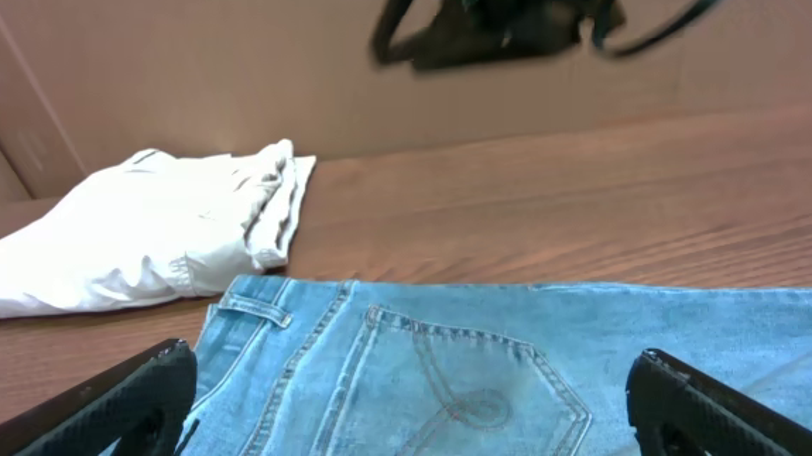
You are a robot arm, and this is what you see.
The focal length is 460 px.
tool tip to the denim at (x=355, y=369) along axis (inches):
6.3
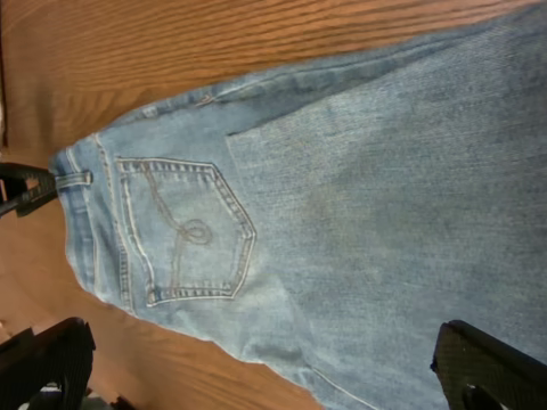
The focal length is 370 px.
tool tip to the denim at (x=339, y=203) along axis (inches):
5.4
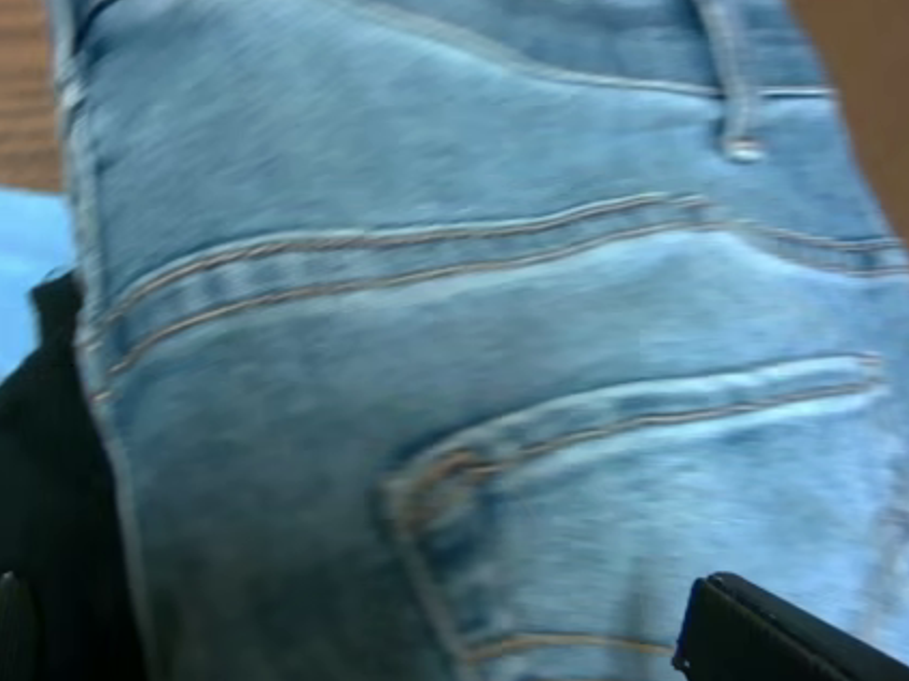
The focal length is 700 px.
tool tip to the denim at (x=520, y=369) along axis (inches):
0.9
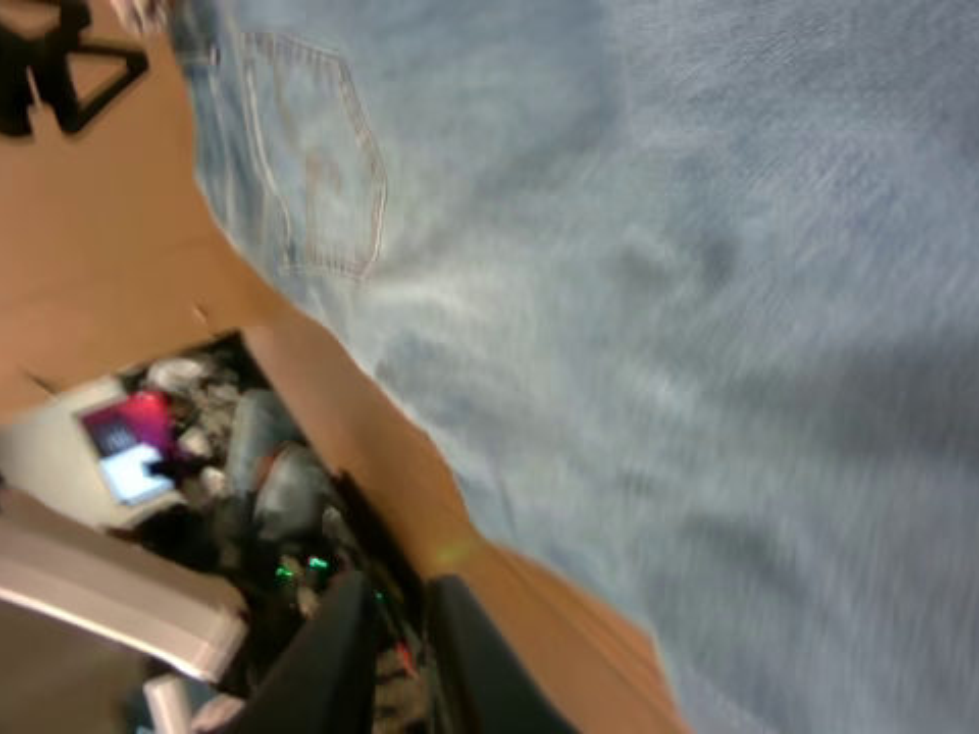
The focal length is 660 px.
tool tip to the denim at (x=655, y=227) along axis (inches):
4.0
